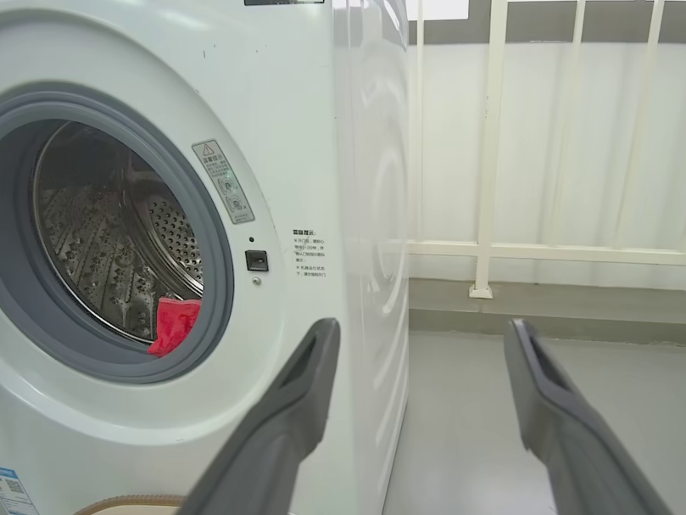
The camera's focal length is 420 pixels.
Question: Farther one, the point at (603, 205) or the point at (348, 226)?
Answer: the point at (603, 205)

Question: How long would a straight line from the point at (348, 226) to the point at (603, 205) be?
Answer: 102.6cm

Question: what is distance of the point at (414, 342) to the camera
Answer: 111.6cm

